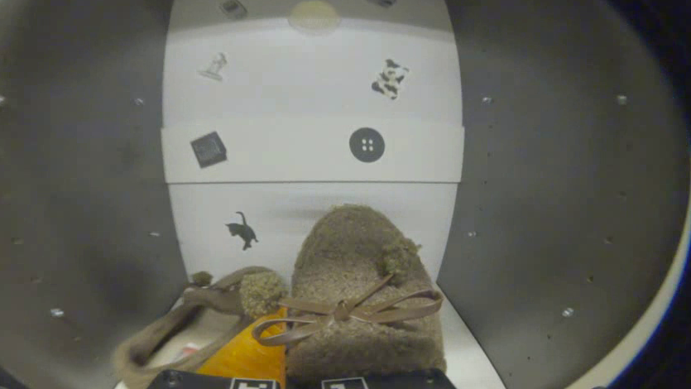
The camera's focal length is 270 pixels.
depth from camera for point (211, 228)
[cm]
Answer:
About 27.1cm.
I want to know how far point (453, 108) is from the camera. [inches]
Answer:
About 10.8in.
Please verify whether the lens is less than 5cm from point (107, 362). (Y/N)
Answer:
N.
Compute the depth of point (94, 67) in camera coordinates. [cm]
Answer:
About 11.2cm.
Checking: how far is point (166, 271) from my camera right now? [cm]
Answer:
About 23.8cm.
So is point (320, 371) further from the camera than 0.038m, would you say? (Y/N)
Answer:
Y.
